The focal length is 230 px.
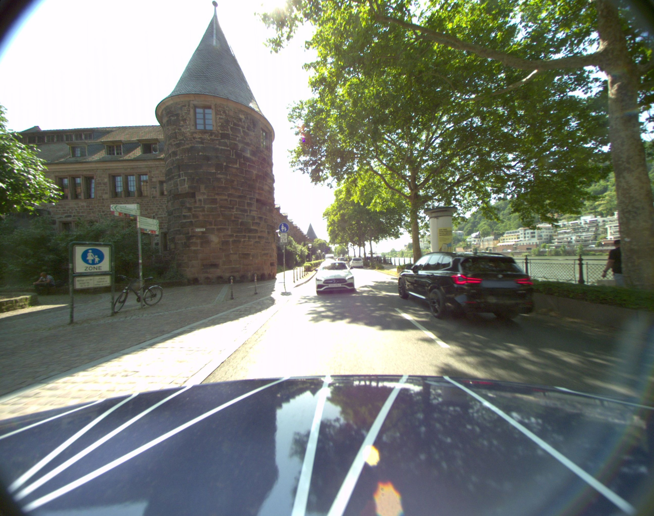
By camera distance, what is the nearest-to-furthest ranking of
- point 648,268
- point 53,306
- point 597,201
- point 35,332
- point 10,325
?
1. point 648,268
2. point 35,332
3. point 10,325
4. point 53,306
5. point 597,201

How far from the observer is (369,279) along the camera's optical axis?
16857 millimetres

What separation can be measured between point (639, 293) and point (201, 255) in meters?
17.1

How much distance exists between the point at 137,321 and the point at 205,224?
28.1ft

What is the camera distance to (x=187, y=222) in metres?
14.1

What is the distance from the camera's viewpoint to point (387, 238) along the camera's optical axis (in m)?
66.3

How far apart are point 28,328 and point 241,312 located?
220 inches

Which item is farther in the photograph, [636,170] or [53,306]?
[53,306]

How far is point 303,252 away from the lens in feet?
152

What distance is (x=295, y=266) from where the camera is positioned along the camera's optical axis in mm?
43061

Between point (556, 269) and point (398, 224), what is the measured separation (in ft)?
115

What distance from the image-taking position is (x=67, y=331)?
588 centimetres

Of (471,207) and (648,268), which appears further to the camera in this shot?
(471,207)

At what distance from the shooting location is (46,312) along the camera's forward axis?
8.35 metres

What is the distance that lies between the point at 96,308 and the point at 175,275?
5.70 meters

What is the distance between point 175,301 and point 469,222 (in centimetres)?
2124

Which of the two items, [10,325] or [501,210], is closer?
[10,325]

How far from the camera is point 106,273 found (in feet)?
21.8

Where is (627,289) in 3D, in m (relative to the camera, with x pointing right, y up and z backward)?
(6.57, -0.64, -5.04)

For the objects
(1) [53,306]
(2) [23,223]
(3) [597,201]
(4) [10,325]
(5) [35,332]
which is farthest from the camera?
(2) [23,223]

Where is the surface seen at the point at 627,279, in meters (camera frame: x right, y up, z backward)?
(6.60, -0.42, -5.06)

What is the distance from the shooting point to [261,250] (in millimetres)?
15882

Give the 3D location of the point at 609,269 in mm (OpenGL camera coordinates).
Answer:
(7198, -219, -5867)
